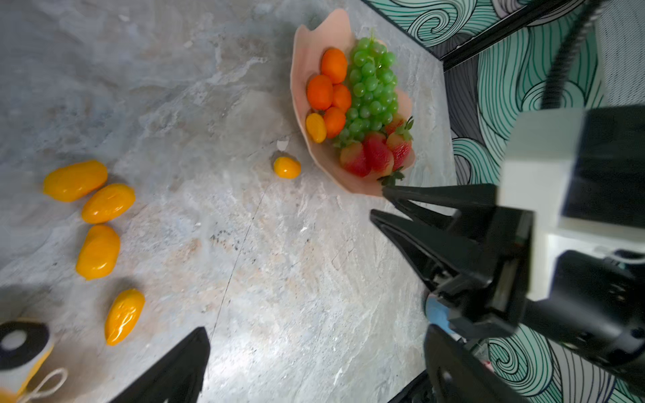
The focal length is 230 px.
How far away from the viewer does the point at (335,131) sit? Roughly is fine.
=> about 323 millimeters
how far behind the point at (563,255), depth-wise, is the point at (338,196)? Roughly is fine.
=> about 230 millimeters
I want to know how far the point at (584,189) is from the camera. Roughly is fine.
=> about 80 millimeters
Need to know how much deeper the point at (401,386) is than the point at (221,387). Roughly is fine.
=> about 170 millimeters
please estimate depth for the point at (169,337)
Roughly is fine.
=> about 214 millimeters
